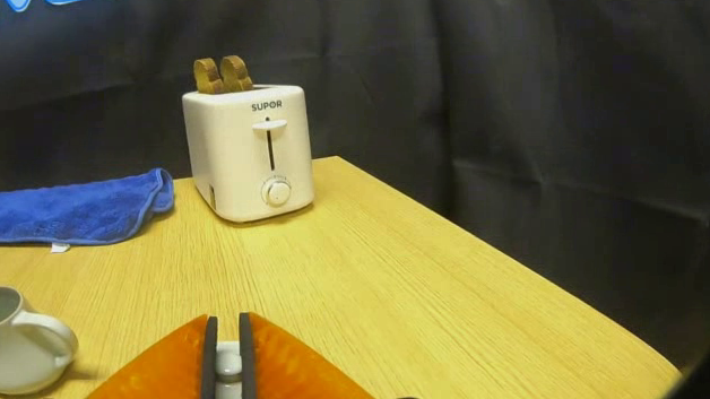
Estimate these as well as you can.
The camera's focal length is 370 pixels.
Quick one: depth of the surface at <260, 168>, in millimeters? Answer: 399 mm.
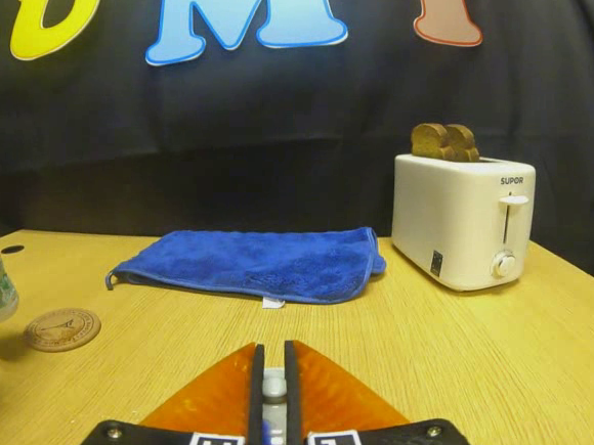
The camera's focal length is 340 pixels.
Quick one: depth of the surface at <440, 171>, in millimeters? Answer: 371 mm.
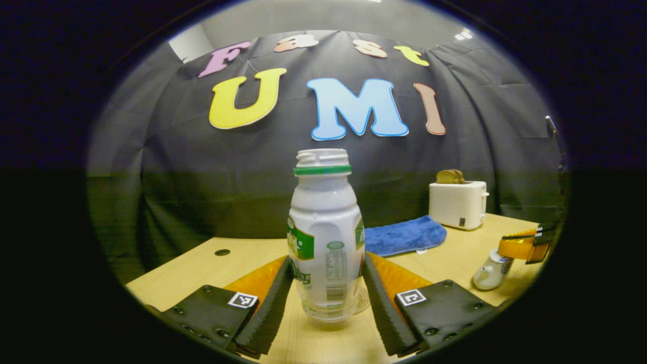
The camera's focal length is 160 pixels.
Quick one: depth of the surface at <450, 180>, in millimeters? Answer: 425 mm.
